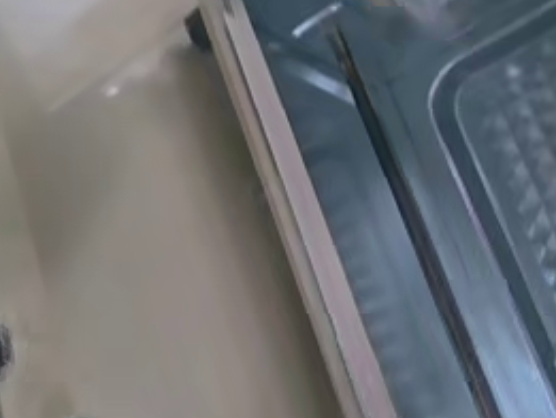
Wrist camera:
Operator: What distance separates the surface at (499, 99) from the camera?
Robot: 391 mm
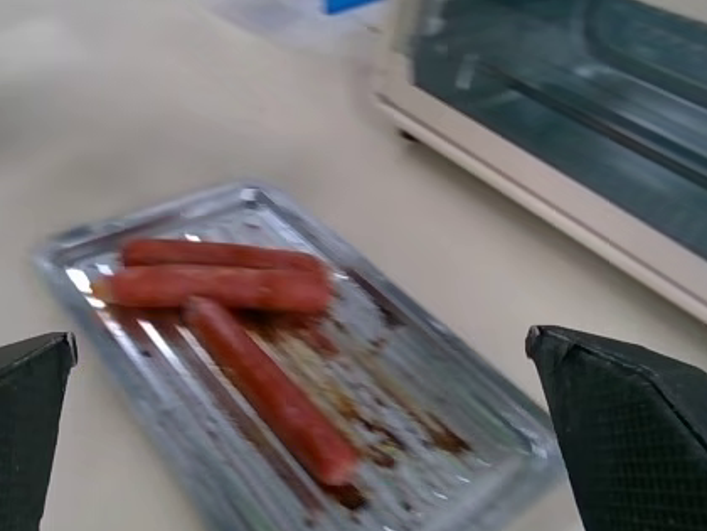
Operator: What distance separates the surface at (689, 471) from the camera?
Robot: 70 mm
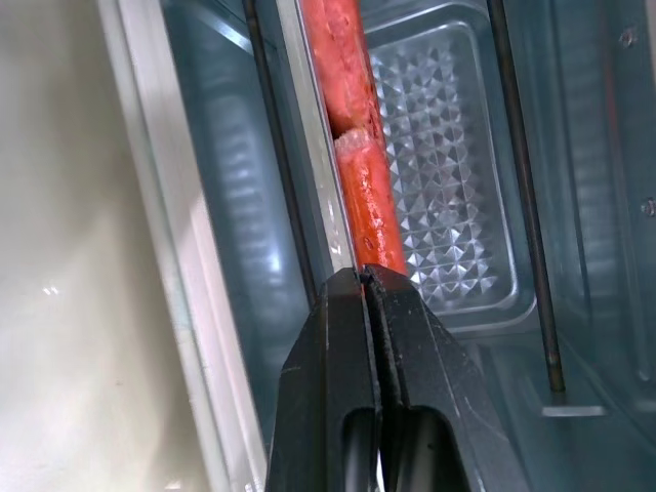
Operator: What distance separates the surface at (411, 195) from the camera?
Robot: 345 mm
